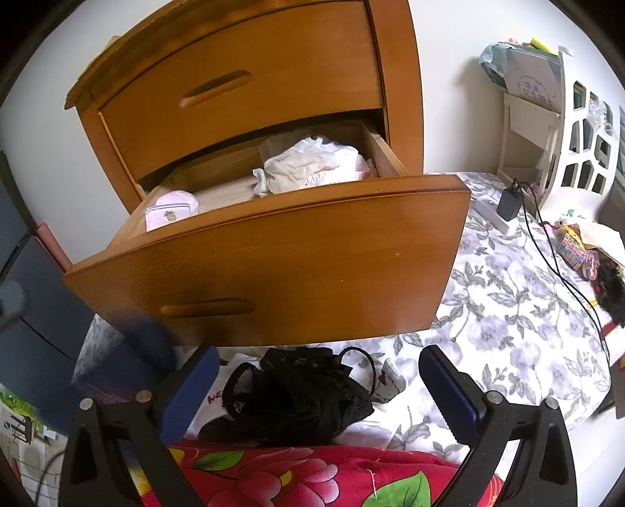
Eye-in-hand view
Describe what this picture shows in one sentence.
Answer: An open gripper faces a wooden chest with a drawer pulled out, holding a white bundle and a small pouch, with dark fabric lying below it on floral-patterned cloth.
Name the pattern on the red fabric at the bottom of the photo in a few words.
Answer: large flowers with green leaves
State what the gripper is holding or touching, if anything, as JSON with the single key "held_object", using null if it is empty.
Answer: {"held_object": null}
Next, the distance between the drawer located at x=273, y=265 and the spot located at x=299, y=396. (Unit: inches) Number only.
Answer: 4.7
